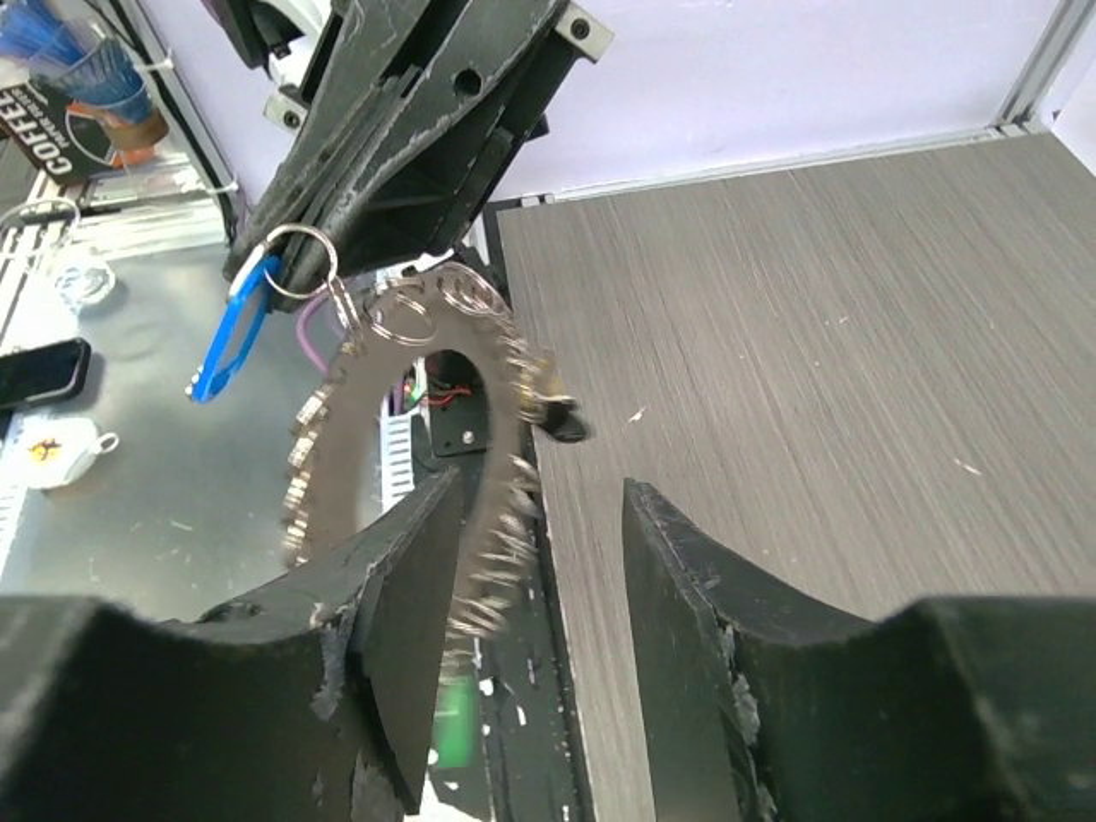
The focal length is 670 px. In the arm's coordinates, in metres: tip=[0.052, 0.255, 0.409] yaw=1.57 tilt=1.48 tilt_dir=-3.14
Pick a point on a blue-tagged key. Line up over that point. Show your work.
Blue-tagged key: at (249, 291)
Where the gripper would land: (583, 751)
Offset right in the image: about -0.069 m
Offset up in the image: about 0.045 m
Image right, in the arm's axes = (cos(yaw), sin(yaw)) = (cos(1.57), sin(1.57)) = (0.001, 1.000)
Image up, in the arm's axes = (-sin(yaw), cos(yaw)) = (-1.000, 0.001)
Move = offset right * image right + offset up * image up = -0.069 * (0.001, 1.000) + 0.045 * (-1.000, 0.001) = (-0.045, -0.069) m
New position = tip + move = (0.052, 0.255) + (-0.045, -0.069) = (0.007, 0.186) m
Length of the move = sqrt((-0.045)^2 + (-0.069)^2) = 0.082 m
Lined up before the move (within 0.02 m)? 0.082 >= 0.02, so no
